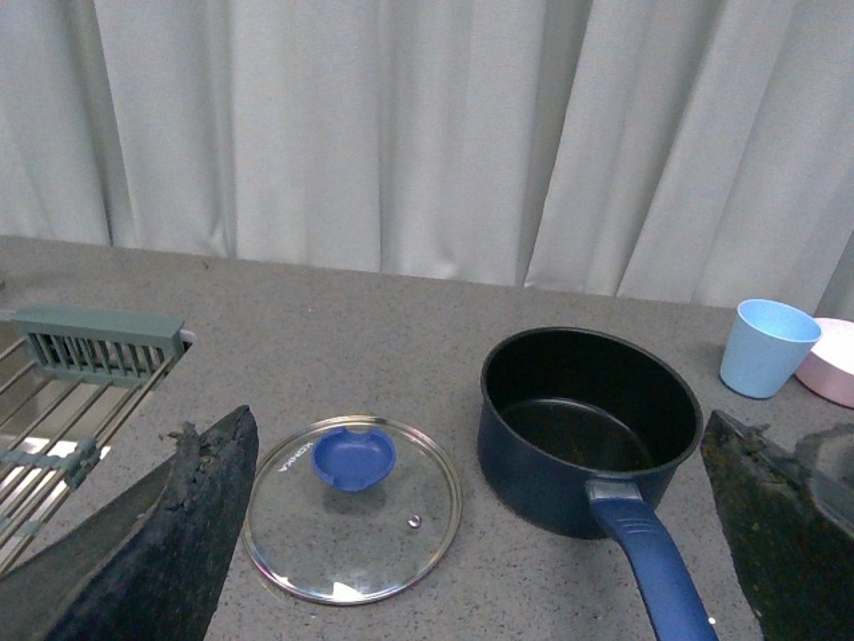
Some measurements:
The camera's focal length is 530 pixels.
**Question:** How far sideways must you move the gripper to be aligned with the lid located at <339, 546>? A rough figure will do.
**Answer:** To be in line with the lid located at <339, 546>, the fingertips should slide 7 centimeters to the left.

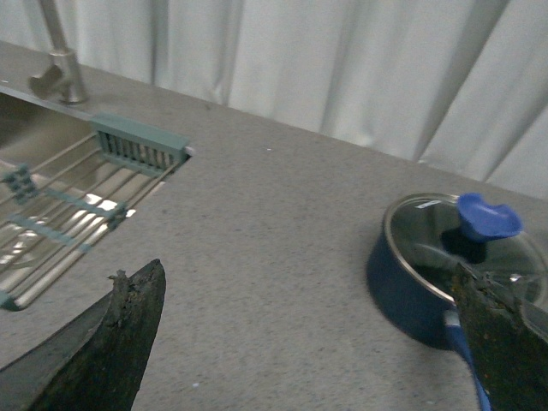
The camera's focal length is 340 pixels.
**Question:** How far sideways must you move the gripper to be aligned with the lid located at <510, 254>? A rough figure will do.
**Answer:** To be in line with the lid located at <510, 254>, the fingertips should slide 24 centimeters to the right.

